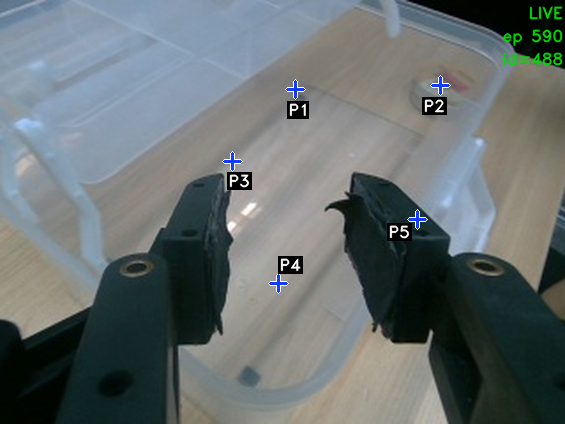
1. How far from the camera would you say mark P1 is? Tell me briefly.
It's roughly 0.406 meters from the lens.
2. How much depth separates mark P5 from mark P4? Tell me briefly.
My estimate is 0.175 meters.
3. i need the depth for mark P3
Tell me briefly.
It's roughly 0.329 meters from the lens.
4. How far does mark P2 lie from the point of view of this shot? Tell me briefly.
I'd say 0.395 meters.
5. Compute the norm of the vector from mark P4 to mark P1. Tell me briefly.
The distance is about 0.229 meters.
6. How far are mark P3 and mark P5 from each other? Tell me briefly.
~0.257 meters
